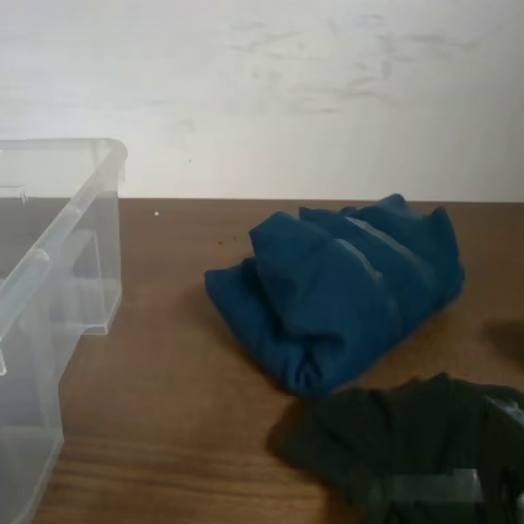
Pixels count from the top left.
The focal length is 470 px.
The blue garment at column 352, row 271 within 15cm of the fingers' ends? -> no
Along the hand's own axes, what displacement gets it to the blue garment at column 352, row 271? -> 9.2cm right, 6.2cm down, 20.4cm forward
